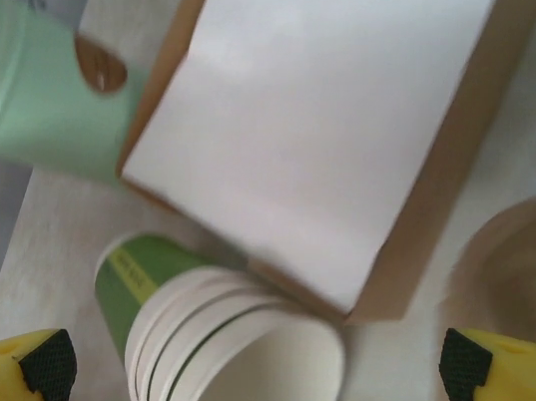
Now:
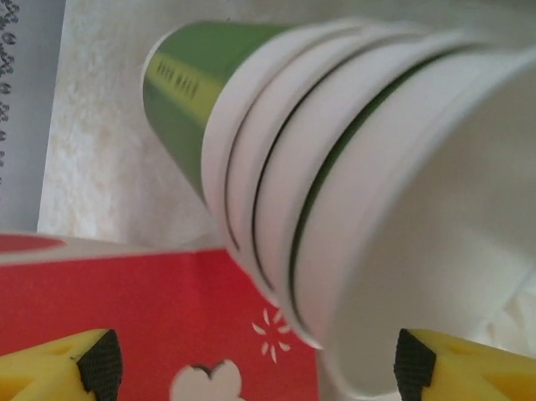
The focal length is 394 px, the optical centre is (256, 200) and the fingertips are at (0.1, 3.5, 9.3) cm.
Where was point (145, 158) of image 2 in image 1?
[79, 321]
